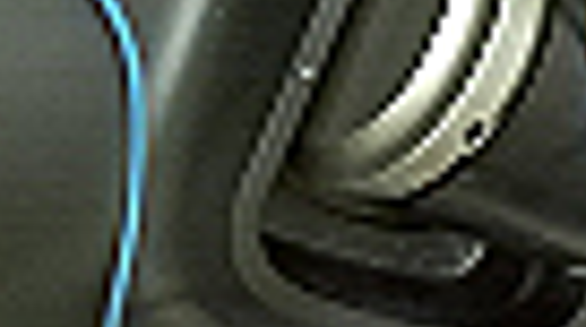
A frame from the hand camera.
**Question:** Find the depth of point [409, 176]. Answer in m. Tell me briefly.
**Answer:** From the lens, point [409, 176] is about 0.239 m away.

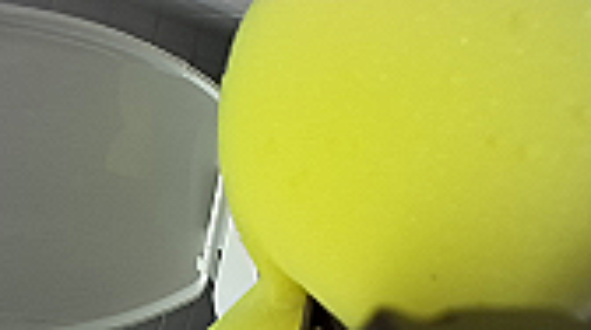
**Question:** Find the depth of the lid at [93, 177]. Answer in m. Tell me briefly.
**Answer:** From the lens, the lid at [93, 177] is about 0.358 m away.

